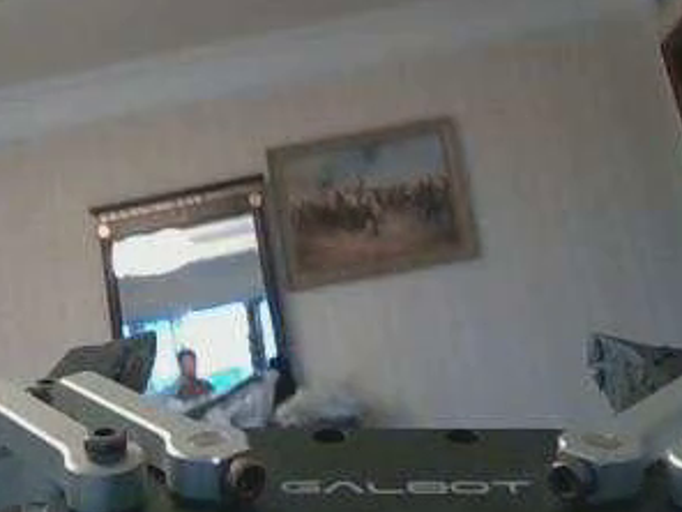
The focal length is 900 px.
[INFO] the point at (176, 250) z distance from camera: 3.78 metres
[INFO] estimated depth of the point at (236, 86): 3.90 metres
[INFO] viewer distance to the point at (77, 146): 3.91 metres
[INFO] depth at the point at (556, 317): 3.70 metres
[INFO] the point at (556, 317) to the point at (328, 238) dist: 0.98 metres
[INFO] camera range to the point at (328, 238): 3.79 metres
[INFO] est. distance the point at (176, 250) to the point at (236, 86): 0.76 metres
